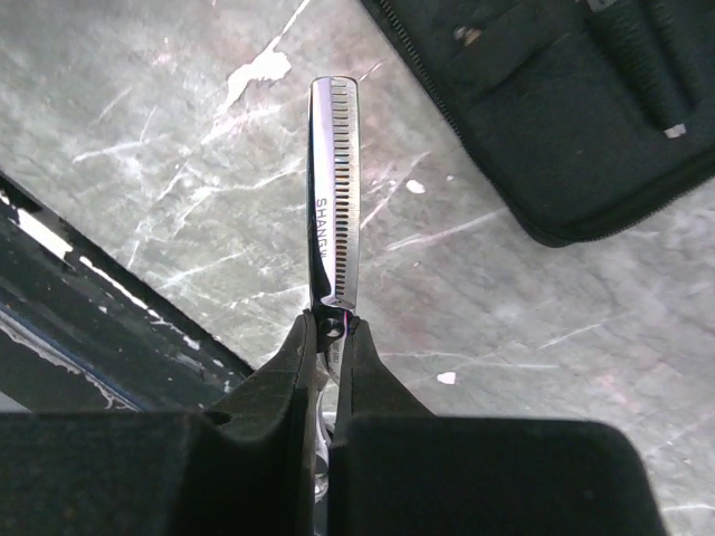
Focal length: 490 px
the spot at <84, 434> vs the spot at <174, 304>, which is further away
the spot at <174, 304>

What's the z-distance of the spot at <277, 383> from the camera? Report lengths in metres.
It's about 0.090 metres away.

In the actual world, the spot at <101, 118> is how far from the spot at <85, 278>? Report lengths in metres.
0.087 metres or so.

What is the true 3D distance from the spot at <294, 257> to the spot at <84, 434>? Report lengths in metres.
Looks like 0.206 metres.

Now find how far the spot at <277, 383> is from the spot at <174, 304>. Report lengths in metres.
Around 0.185 metres.

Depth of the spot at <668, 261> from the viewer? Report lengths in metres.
About 0.221 metres.

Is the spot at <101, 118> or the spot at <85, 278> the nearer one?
The spot at <101, 118>, it seems.

